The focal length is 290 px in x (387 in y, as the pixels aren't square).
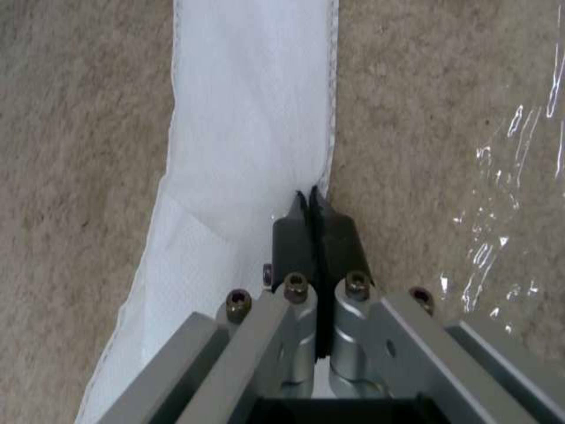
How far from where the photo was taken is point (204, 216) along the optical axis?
0.550 ft

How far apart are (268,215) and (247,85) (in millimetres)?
60

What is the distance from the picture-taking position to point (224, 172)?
6.75 inches

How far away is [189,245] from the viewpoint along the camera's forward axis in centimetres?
16.3

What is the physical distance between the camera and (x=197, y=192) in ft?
0.55

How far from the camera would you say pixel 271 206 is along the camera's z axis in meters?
0.17

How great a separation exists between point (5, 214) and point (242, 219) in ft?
0.43

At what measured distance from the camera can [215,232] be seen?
167 mm

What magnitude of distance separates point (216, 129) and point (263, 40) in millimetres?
48

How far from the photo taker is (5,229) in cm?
15.6

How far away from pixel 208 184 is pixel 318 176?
0.211 feet

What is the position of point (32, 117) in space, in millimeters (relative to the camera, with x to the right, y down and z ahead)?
(-143, -41, 162)

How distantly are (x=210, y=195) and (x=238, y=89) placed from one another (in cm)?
5.0

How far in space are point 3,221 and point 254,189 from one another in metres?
0.14

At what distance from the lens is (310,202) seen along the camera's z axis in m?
0.15

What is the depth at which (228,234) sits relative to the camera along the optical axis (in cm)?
16.7

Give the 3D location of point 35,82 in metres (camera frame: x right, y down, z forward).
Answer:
(-0.142, -0.056, 0.163)

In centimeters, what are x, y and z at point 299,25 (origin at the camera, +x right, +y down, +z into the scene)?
(0.9, -8.2, 16.6)
